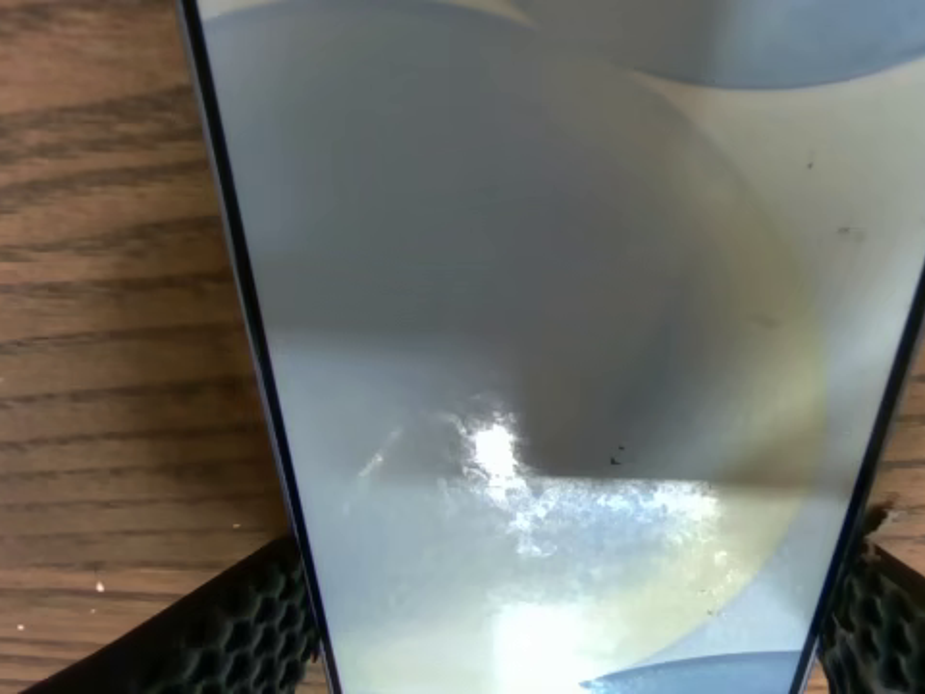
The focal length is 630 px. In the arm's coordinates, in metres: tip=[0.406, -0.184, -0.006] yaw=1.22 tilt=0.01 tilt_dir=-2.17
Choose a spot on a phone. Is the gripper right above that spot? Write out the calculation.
Phone: at (594, 205)
Spot straight below the gripper: (536, 569)
Offset right in the picture ≈ 0.006 m
Offset up in the picture ≈ 0.056 m
Picture right, in the arm's axes = (cos(yaw), sin(yaw)) = (cos(1.22), sin(1.22)) = (0.344, 0.939)
Picture up, in the arm's axes = (-sin(yaw), cos(yaw)) = (-0.939, 0.344)
Move = offset right * picture right + offset up * picture up = 0.006 * (0.344, 0.939) + 0.056 * (-0.939, 0.344) = (-0.051, 0.025) m
Target = tip + move = (0.406, -0.184) + (-0.051, 0.025) = (0.355, -0.159) m
Distance to move = sqrt((-0.051)^2 + 0.025^2) = 0.057 m
Lined up (within 0.02 m)? 0.057 >= 0.02, so no
